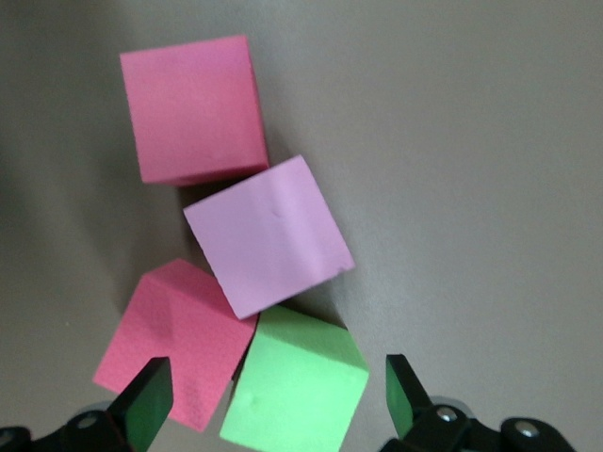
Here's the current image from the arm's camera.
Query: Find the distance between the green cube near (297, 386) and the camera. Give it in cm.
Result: 17.6 cm from the camera.
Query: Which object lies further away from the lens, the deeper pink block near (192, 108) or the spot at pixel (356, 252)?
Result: The spot at pixel (356, 252) is further.
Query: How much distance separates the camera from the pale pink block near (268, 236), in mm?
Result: Approximately 172 mm.
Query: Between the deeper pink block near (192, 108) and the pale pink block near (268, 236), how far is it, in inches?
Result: Best guess: 2.7 in.
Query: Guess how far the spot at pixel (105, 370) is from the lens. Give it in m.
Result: Roughly 0.172 m.
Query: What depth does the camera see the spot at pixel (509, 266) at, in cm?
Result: 23.9 cm, roughly.
